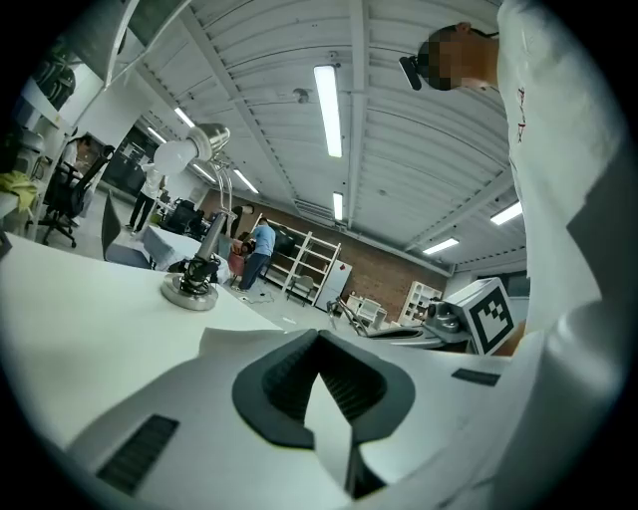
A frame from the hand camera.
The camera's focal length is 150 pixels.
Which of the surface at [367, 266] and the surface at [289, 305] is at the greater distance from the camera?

surface at [367, 266]

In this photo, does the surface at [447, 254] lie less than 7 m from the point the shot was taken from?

Yes

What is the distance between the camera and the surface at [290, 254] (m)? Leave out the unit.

4.41

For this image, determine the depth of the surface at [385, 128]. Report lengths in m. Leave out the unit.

1.47

